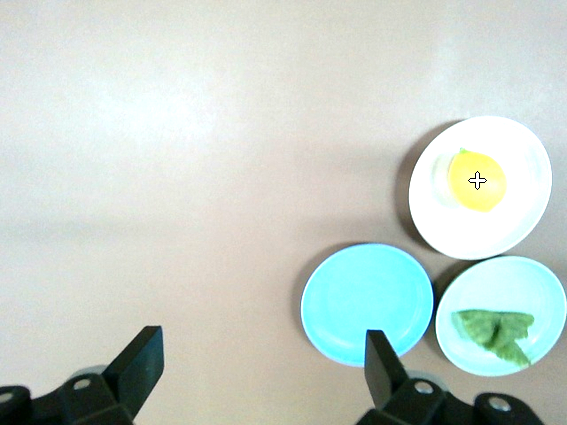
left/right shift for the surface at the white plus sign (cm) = right: 25.1
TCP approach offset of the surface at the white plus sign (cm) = 27.4
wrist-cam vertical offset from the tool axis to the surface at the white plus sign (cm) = up: 8.4
